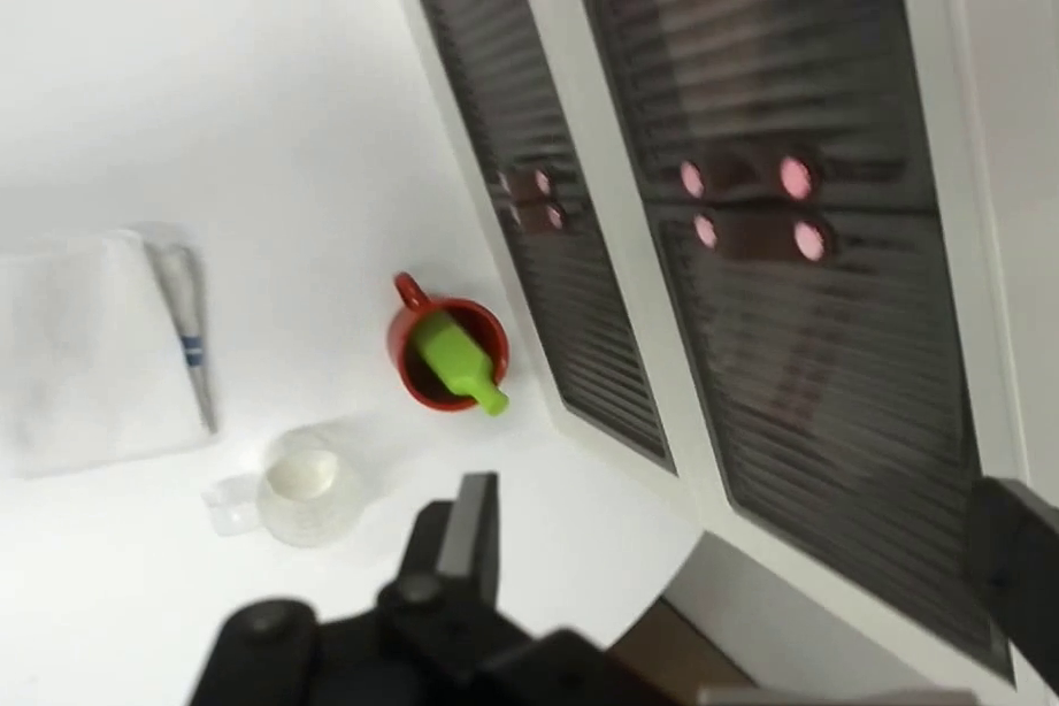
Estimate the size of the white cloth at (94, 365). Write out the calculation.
Physical span ≈ 17.9 cm
Edge pixels: (69, 241), (114, 461)
Apparent span = sqrt((114 - 69)^2 + (461 - 241)^2) = 225 px
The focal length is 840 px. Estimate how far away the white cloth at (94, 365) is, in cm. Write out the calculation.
Distance = focal length * physical span / apparent span = 840 * 17.9 / 225 = 66.8 cm
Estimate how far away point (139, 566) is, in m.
0.726
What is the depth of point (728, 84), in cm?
34.2
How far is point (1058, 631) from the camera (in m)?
0.132
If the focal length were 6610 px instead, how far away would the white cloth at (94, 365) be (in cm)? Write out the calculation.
Distance = focal length * physical span / apparent span = 6610 * 17.9 / 225 = 525.9 cm
